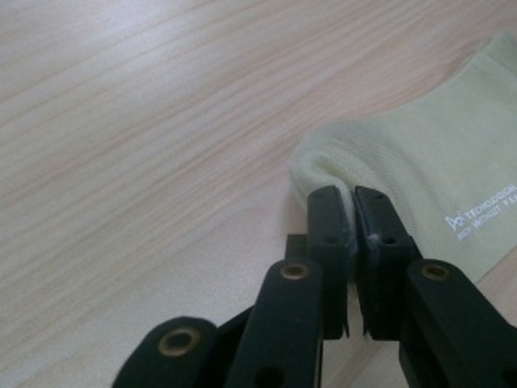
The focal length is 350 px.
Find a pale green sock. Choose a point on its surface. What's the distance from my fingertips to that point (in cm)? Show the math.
Where the fingertips would meet: pixel (341, 217), depth ≈ 11.4 cm
Pale green sock: pixel (491, 152), depth ≈ 16.4 cm
Ahead = object depth - fingertip depth = 16.4 - 11.4 = 5.0 cm
Right of the fingertips ≈ 7.5 cm
Down from the fingertips ≈ -2.7 cm
Distance = √(ahead² + right² + down²) = √(5.0² + 7.5² + (-2.7)²) = 9.4 cm
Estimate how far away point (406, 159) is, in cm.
15.4
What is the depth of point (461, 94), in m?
0.18
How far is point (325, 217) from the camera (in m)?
0.09
